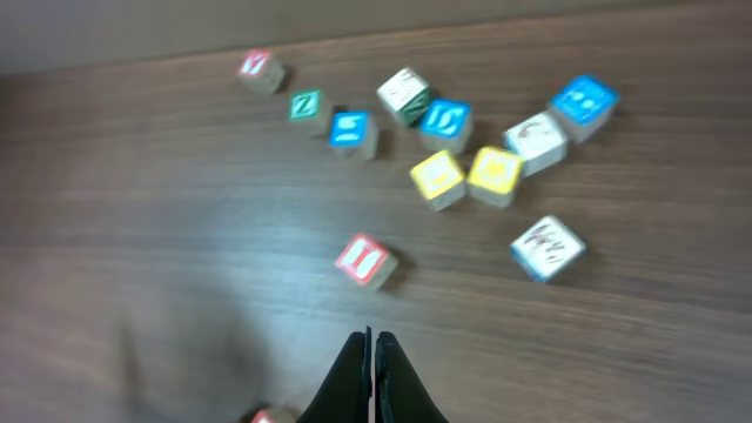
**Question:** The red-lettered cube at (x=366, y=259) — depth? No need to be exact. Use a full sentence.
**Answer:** Along the camera's viewing axis, the red-lettered cube at (x=366, y=259) is 0.28 meters out.

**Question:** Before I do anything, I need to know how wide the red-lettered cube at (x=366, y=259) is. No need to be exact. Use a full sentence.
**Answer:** To fit around the red-lettered cube at (x=366, y=259), the fingers should spread 0.04 meters.

